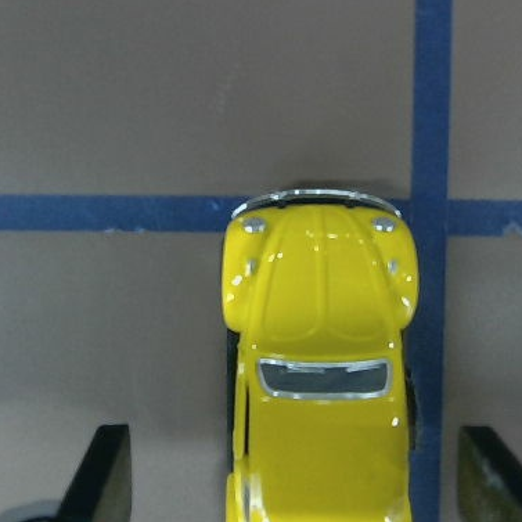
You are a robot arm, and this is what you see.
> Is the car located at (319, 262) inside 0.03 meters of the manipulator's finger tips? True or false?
False.
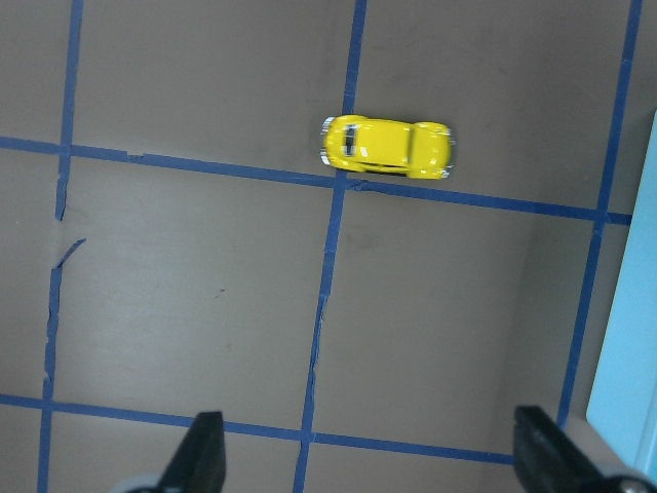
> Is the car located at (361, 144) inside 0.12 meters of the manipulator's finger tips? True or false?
False.
